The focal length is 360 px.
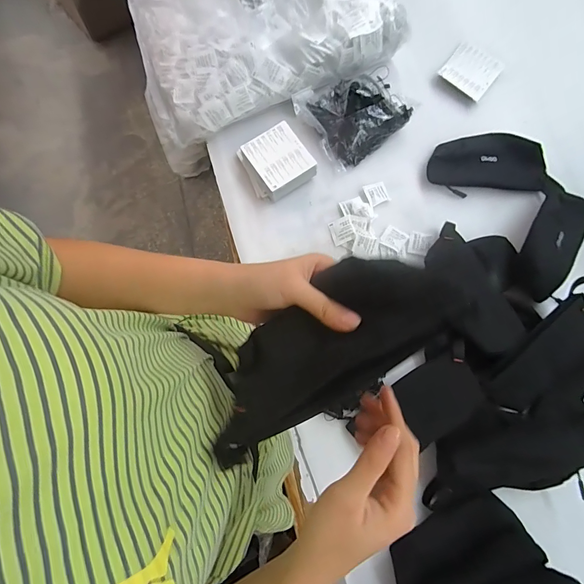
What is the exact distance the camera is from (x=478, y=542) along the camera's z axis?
465 millimetres

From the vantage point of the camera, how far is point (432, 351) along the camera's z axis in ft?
1.751

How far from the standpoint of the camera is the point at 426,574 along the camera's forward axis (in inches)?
18.09

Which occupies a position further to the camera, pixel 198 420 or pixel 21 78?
pixel 21 78

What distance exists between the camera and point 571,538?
54.7 centimetres

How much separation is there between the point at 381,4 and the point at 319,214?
0.369 m

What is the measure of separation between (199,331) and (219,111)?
1.331 ft

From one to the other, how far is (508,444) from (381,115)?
52.9cm

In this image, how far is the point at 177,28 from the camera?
1.976 ft

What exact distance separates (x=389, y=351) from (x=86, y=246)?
290mm

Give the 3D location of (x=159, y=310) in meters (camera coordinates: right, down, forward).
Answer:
(-0.120, 0.017, 0.322)

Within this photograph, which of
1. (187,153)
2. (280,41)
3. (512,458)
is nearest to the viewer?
(512,458)

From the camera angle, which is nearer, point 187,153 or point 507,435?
point 507,435

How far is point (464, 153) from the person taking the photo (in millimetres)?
599

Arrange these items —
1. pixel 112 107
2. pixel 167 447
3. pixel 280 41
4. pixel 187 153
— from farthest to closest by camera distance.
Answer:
pixel 112 107 → pixel 187 153 → pixel 280 41 → pixel 167 447

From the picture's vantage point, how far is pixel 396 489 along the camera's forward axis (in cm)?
24.3

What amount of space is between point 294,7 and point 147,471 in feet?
2.337

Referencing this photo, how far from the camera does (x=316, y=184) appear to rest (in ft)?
2.028

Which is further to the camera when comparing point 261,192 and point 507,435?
point 261,192

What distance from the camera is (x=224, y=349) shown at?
40.5 cm

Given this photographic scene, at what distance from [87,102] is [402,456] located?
1.963m

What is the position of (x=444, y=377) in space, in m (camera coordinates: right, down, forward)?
(0.218, 0.122, 0.508)

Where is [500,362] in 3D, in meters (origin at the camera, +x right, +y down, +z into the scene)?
(0.289, 0.098, 0.493)
